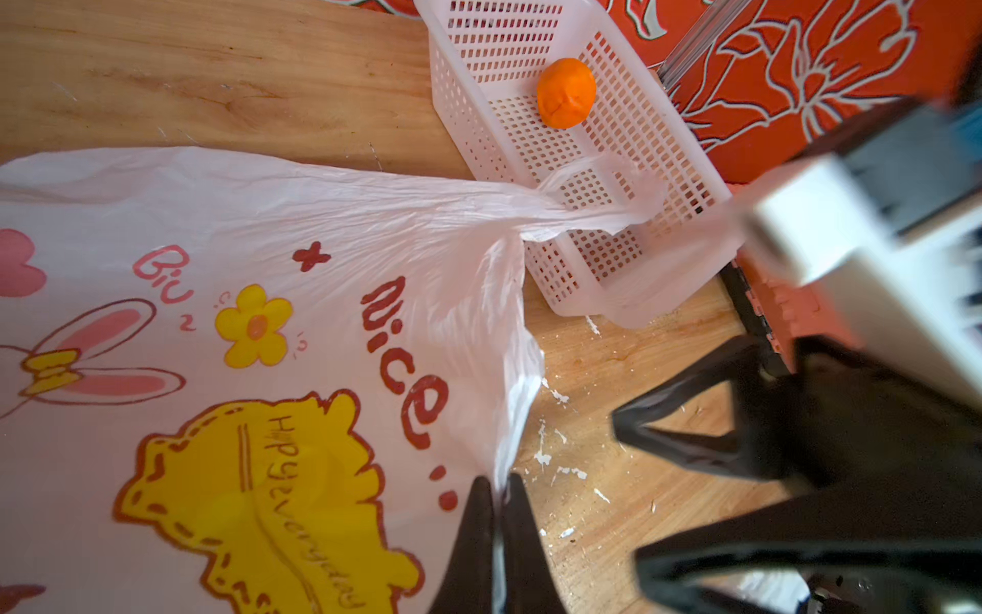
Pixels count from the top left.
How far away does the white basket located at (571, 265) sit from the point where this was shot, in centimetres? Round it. 26
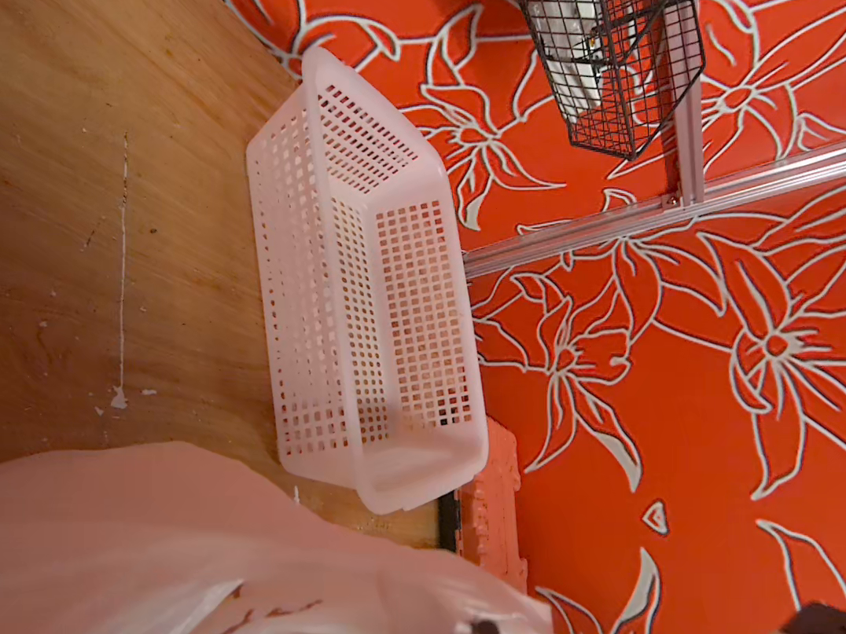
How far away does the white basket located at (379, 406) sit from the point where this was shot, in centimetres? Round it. 59
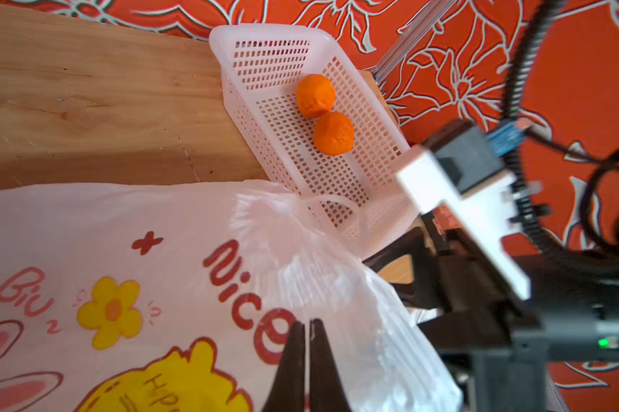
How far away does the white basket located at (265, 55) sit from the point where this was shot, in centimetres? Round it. 40
